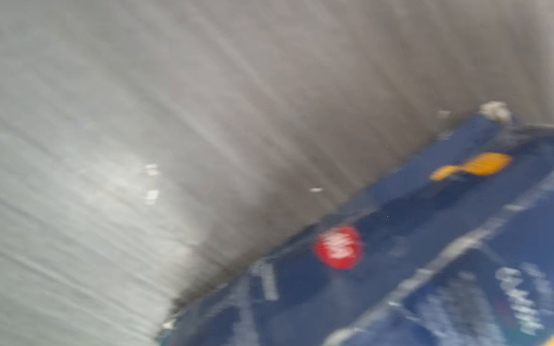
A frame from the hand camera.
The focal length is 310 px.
**Question:** Is distance camera to point x=382, y=42 smaller than 6 centimeters? Answer in JSON.
**Answer:** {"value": false}

**Question:** Is distance camera to point x=249, y=43 smaller than 30 centimeters? Answer in JSON.
**Answer:** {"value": true}

**Question:** Is distance camera to point x=109, y=252 smaller than 7 centimeters? Answer in JSON.
**Answer:** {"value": false}

**Question:** Is distance camera to point x=416, y=285 smaller than 6 centimeters? Answer in JSON.
**Answer:** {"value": false}

**Question:** Is distance camera to point x=449, y=267 smaller than 4.3 centimeters? Answer in JSON.
**Answer:** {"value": false}

**Question:** Is distance camera to point x=495, y=83 smaller than 30 centimeters? Answer in JSON.
**Answer:** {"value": true}

